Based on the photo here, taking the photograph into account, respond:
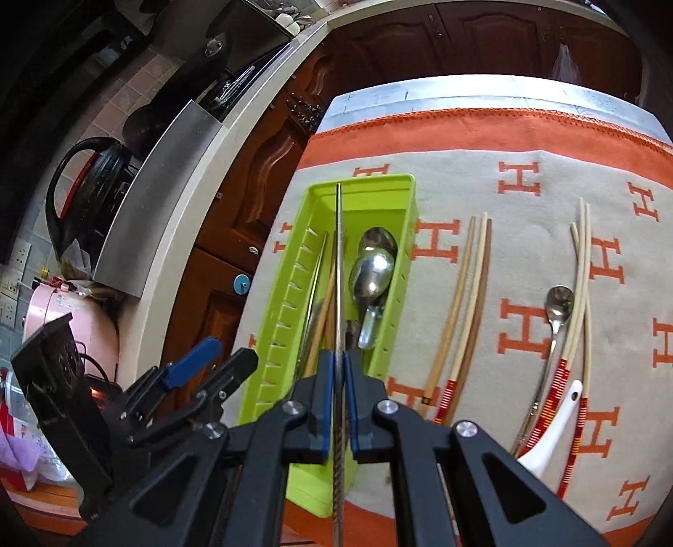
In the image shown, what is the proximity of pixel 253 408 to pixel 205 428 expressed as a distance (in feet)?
0.584

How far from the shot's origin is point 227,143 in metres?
0.345

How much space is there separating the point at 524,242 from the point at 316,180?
0.264m

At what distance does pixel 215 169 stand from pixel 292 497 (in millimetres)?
431

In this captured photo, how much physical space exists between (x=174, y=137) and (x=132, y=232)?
17.3 cm

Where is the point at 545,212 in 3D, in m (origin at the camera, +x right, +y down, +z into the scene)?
(0.191, -0.071, 0.172)

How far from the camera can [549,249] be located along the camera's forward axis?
0.538 ft

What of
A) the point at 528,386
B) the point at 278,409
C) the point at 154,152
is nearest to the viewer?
the point at 278,409

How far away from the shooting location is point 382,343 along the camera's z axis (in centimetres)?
17.5

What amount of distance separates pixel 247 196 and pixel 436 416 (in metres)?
0.450

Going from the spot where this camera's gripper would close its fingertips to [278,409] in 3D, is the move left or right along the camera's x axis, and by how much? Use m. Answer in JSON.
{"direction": "left", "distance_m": 0.021}

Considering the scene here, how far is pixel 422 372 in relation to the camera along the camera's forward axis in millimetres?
193

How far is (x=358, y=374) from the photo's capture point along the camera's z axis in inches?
3.91

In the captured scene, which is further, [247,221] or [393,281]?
[247,221]

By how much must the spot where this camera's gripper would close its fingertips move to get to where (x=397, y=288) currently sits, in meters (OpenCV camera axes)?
(0.044, -0.038, 0.064)

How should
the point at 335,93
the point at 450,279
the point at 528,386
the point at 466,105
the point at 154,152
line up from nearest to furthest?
1. the point at 528,386
2. the point at 450,279
3. the point at 466,105
4. the point at 154,152
5. the point at 335,93

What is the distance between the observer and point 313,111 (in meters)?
0.528

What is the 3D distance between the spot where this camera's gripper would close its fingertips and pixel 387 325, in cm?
6.1

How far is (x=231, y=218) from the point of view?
407 millimetres

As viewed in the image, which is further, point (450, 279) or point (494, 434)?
point (450, 279)

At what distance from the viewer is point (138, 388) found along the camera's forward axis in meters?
0.151

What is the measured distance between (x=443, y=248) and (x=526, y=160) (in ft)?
0.473

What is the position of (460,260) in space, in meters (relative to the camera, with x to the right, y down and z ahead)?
(0.106, -0.026, 0.205)

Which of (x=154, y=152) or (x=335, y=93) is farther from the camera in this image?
(x=335, y=93)

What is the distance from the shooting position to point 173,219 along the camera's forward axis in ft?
1.068

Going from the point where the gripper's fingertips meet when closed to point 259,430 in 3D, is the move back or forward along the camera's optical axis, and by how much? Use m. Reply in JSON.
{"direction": "back", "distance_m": 0.062}

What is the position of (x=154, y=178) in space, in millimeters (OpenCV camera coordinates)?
(-288, -175, 300)
